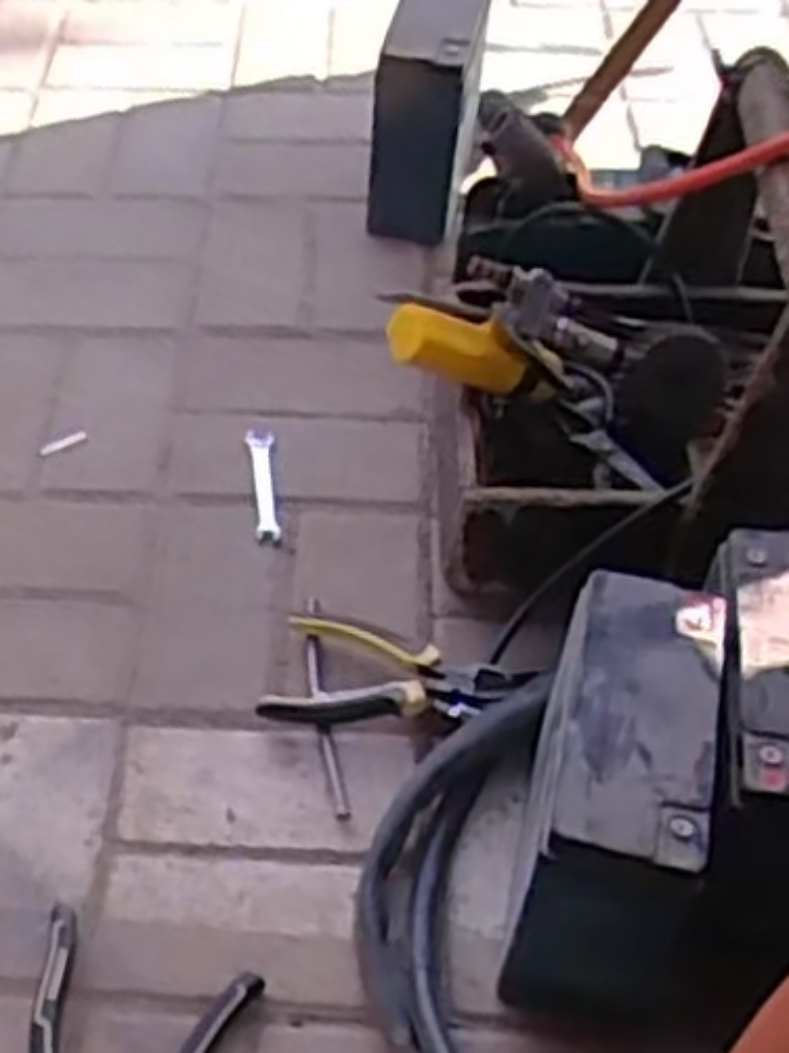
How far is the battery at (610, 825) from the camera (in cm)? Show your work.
Edge pixels: (657, 580), (592, 1020)
Real size parallel to the image plane ≈ 24.1 cm
Apparent size = √((657 - 592)² + (1020 - 580)²) = 445 px
Focal length ≈ 1360 px
Depth = focal length · real size / apparent size = 1360 · 24.1 / 445 = 73.7 cm
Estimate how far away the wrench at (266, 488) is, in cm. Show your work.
Edge pixels: (257, 429), (271, 548)
Real size parallel to the image plane ≈ 8.9 cm
Apparent size = √((271 - 257)² + (548 - 429)²) = 120 px
Depth = focal length · real size / apparent size = 1360 · 8.9 / 120 = 100.9 cm
